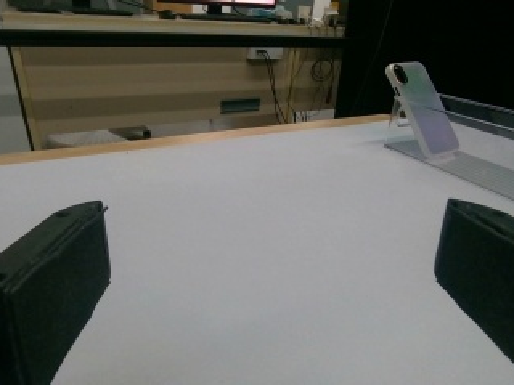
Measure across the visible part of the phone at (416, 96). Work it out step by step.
Actual size ≈ 14.5 cm
Endpoints: (401, 62), (444, 154)
Apparent size = √((444 − 401)² + (154 − 62)²) = 102 px
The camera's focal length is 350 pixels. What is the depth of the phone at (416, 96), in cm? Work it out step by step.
Depth = focal length × actual size ÷ apparent size = 350 × 14.5 ÷ 102 = 49.8 cm
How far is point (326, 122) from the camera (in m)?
0.69
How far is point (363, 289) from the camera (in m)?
0.24
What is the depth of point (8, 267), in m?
0.06
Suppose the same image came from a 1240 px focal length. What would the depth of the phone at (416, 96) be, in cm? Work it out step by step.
Depth = focal length × actual size ÷ apparent size = 1240 × 14.5 ÷ 102 = 176.3 cm
